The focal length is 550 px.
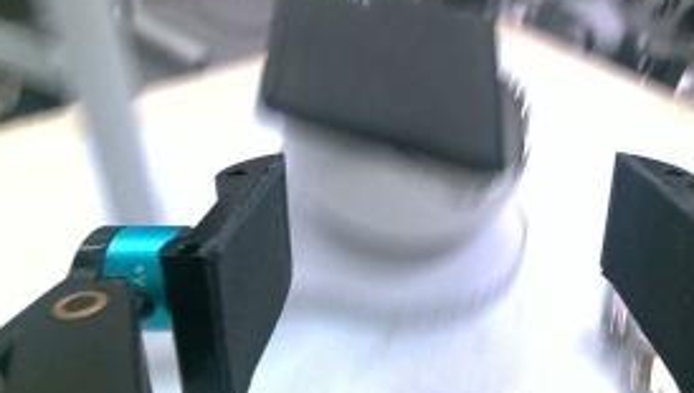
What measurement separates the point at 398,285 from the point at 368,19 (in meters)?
0.134

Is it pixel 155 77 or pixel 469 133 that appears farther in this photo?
pixel 155 77

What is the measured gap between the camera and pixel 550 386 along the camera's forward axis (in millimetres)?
259

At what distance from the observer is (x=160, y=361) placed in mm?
258

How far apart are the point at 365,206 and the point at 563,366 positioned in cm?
12.8

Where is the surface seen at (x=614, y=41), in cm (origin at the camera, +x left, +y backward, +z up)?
(-86.0, -168.4, 49.8)

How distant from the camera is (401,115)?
0.777ft

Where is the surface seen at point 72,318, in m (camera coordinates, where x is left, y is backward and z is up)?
(0.032, -0.069, -0.014)

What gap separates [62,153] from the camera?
1.225ft

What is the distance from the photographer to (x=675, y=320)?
8.2 cm

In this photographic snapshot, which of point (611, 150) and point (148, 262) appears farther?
point (611, 150)

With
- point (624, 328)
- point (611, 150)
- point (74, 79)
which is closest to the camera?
point (74, 79)

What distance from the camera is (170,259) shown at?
7.4cm

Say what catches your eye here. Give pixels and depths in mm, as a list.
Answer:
- black box [391, 74]: 245 mm
- round white dish [396, 209]: 271 mm
- white pole [97, 46]: 178 mm

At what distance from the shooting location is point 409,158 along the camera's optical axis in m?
0.239

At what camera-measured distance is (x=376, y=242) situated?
30.0cm

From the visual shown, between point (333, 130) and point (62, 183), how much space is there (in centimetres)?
20.6

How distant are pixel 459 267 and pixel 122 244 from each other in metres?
0.236
